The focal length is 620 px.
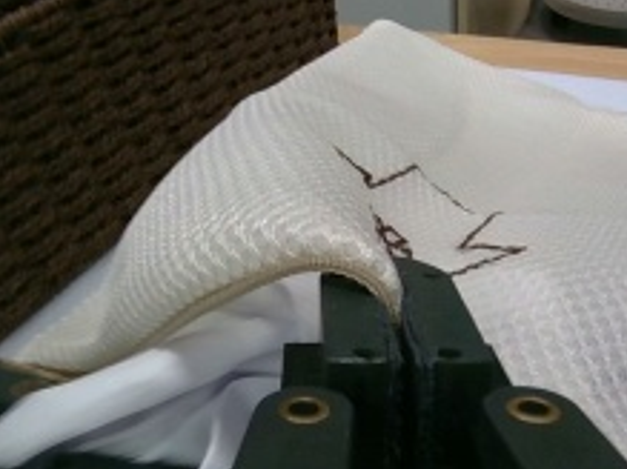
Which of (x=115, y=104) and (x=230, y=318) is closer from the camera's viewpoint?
(x=230, y=318)

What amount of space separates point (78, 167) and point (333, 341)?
0.250m

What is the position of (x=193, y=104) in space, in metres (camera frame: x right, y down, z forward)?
(-0.068, -0.073, 0.357)

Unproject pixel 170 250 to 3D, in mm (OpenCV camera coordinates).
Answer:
(-31, 4, 136)

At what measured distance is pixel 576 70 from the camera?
0.431 meters

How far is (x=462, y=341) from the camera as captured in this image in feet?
0.275

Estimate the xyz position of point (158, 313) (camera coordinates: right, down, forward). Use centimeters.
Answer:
(-3.4, 1.8, 13.9)

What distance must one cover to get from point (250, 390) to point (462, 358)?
81 millimetres

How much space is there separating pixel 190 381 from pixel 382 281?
59mm

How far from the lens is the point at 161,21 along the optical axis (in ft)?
1.066

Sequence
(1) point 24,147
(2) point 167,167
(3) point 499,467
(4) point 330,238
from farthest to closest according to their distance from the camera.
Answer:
(2) point 167,167
(1) point 24,147
(4) point 330,238
(3) point 499,467

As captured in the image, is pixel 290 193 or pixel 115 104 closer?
pixel 290 193

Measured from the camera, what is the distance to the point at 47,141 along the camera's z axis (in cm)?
28.5

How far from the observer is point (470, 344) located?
83 mm

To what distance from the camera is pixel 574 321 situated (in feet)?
0.522

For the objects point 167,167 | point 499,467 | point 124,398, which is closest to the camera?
point 499,467

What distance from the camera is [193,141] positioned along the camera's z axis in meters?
0.363

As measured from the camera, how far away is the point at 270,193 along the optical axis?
137mm

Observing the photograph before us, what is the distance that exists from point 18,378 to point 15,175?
0.156 metres

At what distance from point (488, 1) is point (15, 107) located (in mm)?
1529

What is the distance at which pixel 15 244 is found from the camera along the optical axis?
11.09 inches

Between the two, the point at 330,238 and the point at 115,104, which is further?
the point at 115,104
